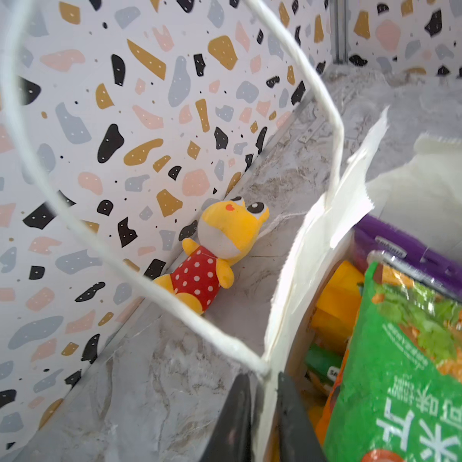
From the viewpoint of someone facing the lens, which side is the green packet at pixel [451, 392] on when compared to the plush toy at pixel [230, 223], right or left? left
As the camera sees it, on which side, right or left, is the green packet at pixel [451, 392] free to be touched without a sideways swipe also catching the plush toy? right
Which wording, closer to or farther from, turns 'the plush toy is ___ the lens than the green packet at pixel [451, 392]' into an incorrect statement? closer to
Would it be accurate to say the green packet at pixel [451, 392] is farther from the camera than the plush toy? no
